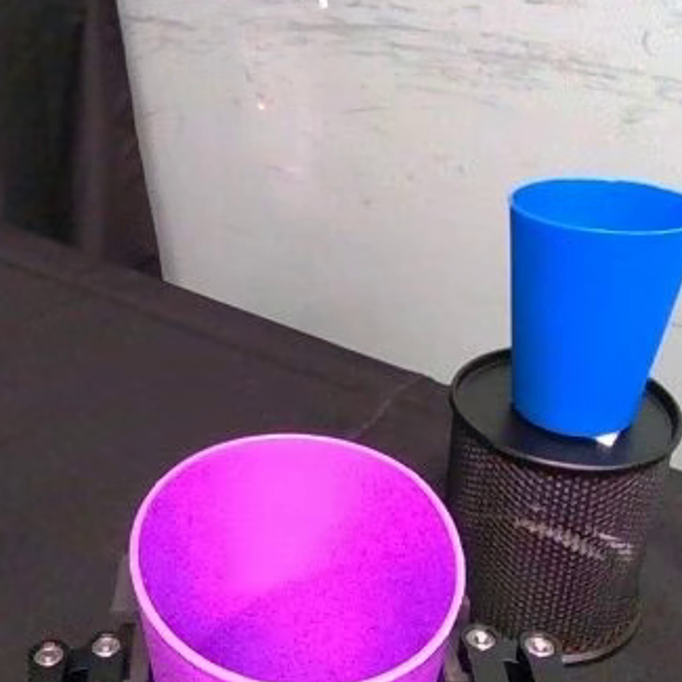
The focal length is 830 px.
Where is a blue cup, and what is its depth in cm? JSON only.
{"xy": [601, 248], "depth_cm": 26.0}
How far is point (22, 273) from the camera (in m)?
0.70
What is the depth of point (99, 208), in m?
1.02
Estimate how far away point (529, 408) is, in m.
0.31
